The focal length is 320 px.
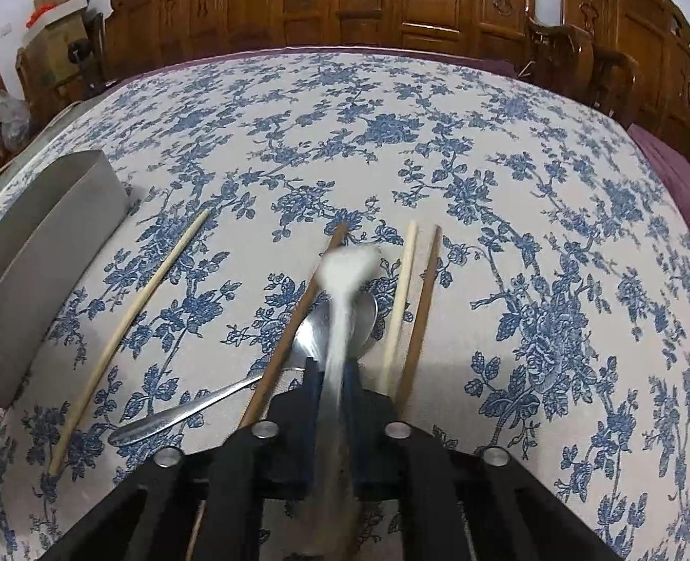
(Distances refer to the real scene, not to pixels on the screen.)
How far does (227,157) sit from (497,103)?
1.015ft

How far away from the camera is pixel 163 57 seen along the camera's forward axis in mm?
1071

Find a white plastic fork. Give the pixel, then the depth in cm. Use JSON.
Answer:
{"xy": [348, 263], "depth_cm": 13.7}

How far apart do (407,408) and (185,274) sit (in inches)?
5.42

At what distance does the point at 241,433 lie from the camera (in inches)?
2.90

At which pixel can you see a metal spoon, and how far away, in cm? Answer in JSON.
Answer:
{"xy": [209, 401], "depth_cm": 12.3}

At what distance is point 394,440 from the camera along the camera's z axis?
0.243 ft

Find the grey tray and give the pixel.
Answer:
[50,252]

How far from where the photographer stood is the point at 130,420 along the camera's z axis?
11.5cm

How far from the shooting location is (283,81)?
1.155ft

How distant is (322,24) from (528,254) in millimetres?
1168

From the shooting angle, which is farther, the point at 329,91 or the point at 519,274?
the point at 329,91

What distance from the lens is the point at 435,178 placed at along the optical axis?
20.8 cm

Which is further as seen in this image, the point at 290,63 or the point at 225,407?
the point at 290,63

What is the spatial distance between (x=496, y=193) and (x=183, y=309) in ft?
0.695

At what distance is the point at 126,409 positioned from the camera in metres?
0.118

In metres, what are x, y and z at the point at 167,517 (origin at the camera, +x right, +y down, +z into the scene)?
(-0.037, 0.050, 0.045)

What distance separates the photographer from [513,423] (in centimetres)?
11.2

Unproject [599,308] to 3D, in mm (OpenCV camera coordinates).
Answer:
(151, 15, 142)

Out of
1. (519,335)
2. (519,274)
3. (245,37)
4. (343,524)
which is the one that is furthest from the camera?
(245,37)
